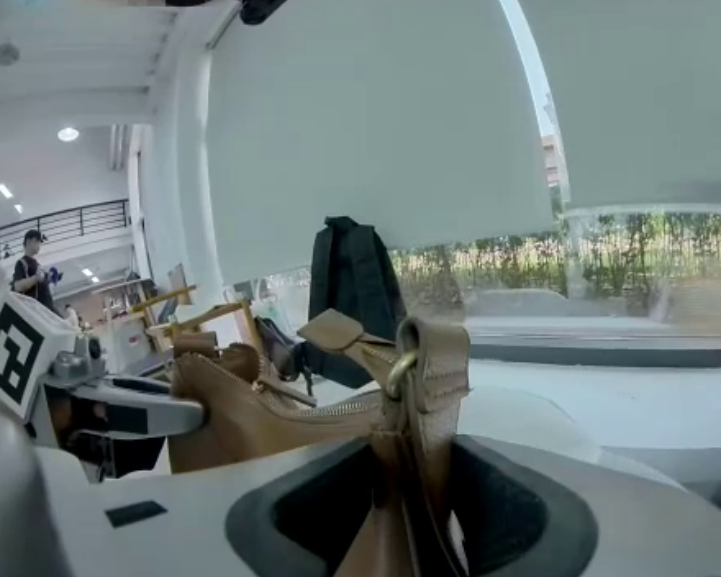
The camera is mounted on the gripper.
1. I'm checking: the point at column 584, row 202 further than 19 cm from the camera?
Yes.
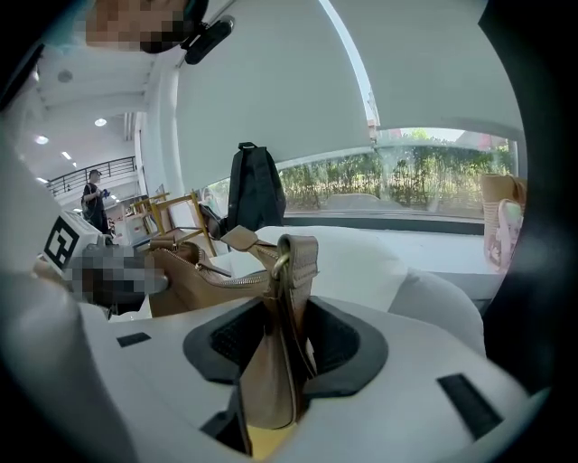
2. I'm checking: the point at column 405, row 159 further than 20 cm from the camera?
Yes.
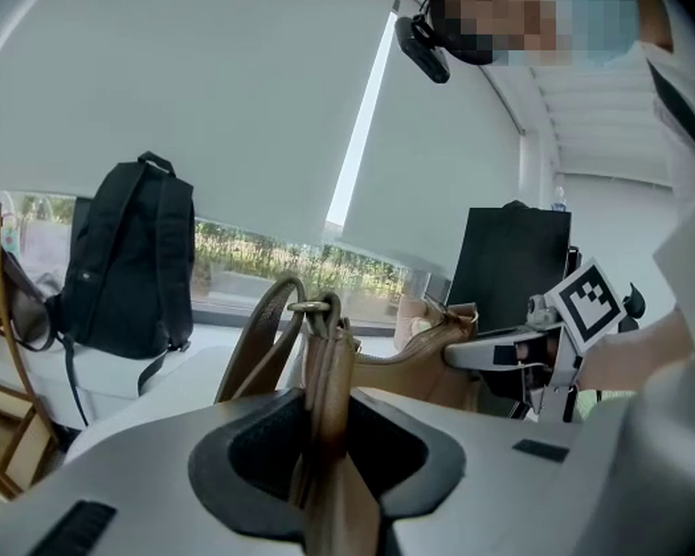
3. I'm checking: the point at column 412, row 237 further than 60 cm from the camera?
Yes.
